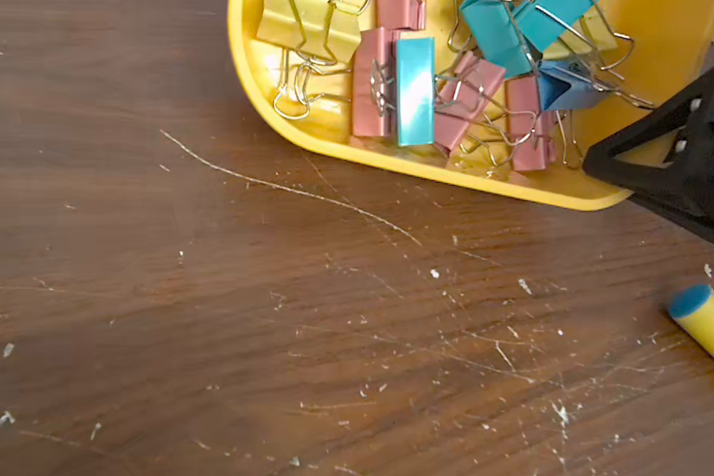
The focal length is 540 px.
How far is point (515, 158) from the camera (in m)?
0.308
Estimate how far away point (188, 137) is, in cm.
26.7
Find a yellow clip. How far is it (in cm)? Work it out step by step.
Position in the image: (308, 25)
Edges: (263, 9), (360, 38)
Span in the image = sqrt((360 - 263)**2 + (38 - 9)**2) = 101 px
Actual span ~ 5.2 cm
Distance = focal length * actual span / span in the image = 540 * 5.2 / 101 = 27.8 cm
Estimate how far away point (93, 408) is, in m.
0.199
